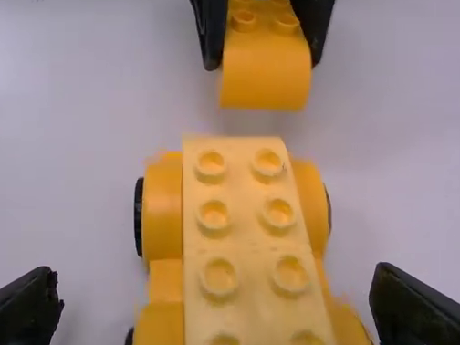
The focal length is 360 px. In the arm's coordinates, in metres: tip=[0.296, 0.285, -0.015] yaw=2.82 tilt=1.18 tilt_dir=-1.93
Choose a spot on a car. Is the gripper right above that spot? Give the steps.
Car: pixel (234, 204)
Where the gripper would land: (214, 286)
Error right in the picture ≈ 0.004 m
Error up in the picture ≈ 0.016 m
Picture right, in the arm's axes = (cos(yaw), sin(yaw)) = (cos(2.82), sin(2.82)) = (-0.949, 0.316)
Picture up, in the arm's axes = (-sin(yaw), cos(yaw)) = (-0.316, -0.949)
Move = error right × picture right + error up × picture up = 0.004 × (-0.949, 0.316) + 0.016 × (-0.316, -0.949) = (-0.009, -0.014) m
New position = tip + move = (0.296, 0.285) + (-0.009, -0.014) = (0.287, 0.271) m
Length of the move = √((-0.009)² + (-0.014)²) = 0.017 m
Lined up (within 0.02 m)? 0.017 < 0.02, so yes
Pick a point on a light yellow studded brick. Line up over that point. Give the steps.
Light yellow studded brick: pixel (241, 241)
Where the gripper would land: (214, 286)
Error right in the picture ≈ 0.006 m
Error up in the picture ≈ 0.005 m
Picture right, in the arm's axes = (cos(yaw), sin(yaw)) = (cos(2.82), sin(2.82)) = (-0.949, 0.316)
Picture up, in the arm's axes = (-sin(yaw), cos(yaw)) = (-0.316, -0.949)
Move = error right × picture right + error up × picture up = 0.006 × (-0.949, 0.316) + 0.005 × (-0.316, -0.949) = (-0.007, -0.003) m
New position = tip + move = (0.296, 0.285) + (-0.007, -0.003) = (0.289, 0.282) m
Length of the move = √((-0.007)² + (-0.003)²) = 0.008 m
Lined up already (within 0.02 m)? 0.008 < 0.02, so yes
